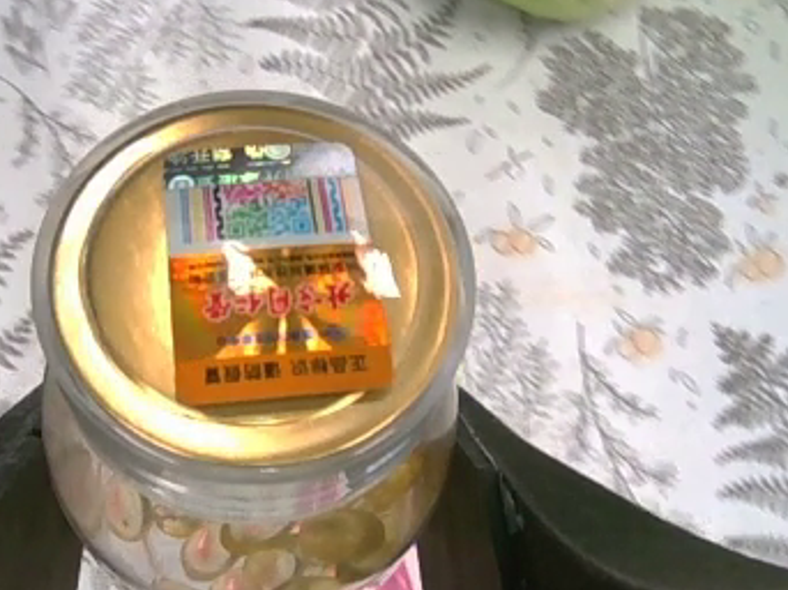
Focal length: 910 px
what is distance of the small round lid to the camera 8.0 centimetres.
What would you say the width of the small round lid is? 3.9 centimetres.
